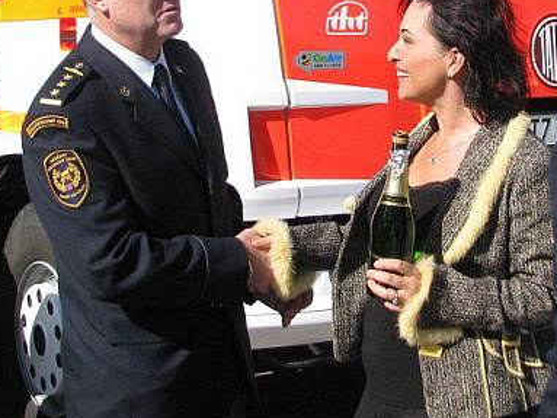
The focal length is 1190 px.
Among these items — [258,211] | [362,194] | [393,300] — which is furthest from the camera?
[258,211]

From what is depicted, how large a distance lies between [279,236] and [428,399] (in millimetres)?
579

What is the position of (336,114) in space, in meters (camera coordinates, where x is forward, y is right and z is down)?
(4.25, 0.21, -0.34)

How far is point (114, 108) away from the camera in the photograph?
2.78 m

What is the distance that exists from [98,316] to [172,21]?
0.75 meters

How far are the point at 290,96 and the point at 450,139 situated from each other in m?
1.20

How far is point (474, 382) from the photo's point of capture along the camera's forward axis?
9.04 ft

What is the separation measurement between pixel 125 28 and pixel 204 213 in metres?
0.49

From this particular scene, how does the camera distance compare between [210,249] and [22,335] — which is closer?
[210,249]

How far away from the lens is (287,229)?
10.1 ft

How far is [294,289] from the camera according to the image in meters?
3.08

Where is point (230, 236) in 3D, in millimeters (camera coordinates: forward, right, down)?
(2991, -118, 68)

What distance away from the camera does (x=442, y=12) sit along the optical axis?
303cm

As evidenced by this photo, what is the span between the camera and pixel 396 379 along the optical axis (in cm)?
290

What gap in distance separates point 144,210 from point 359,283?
23.7 inches

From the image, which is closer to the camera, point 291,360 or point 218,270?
point 218,270

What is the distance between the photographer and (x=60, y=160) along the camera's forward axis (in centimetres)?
269

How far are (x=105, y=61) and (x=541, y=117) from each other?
2.30 metres

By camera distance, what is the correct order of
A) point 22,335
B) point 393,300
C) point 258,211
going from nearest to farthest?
point 393,300 < point 258,211 < point 22,335

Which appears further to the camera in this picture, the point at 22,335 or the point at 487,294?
the point at 22,335

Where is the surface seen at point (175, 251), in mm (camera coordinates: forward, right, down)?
(2671, -227, 92)

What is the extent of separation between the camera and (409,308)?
8.54ft

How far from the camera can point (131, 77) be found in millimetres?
2852
